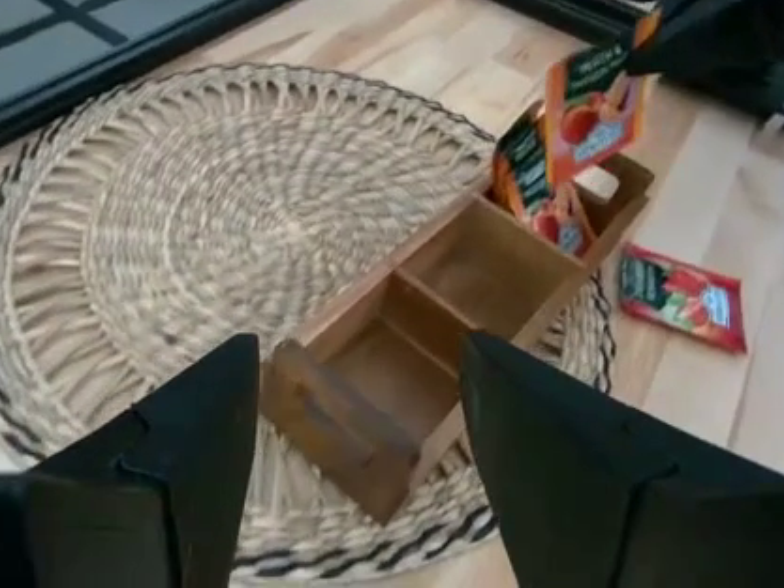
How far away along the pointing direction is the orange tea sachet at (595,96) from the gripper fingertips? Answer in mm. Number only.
218

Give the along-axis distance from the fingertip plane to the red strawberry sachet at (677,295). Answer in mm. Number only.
250

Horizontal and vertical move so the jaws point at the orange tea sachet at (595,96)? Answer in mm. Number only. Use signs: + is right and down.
+133, -27

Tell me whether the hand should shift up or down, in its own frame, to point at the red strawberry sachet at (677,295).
down

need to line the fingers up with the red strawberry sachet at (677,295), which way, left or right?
right

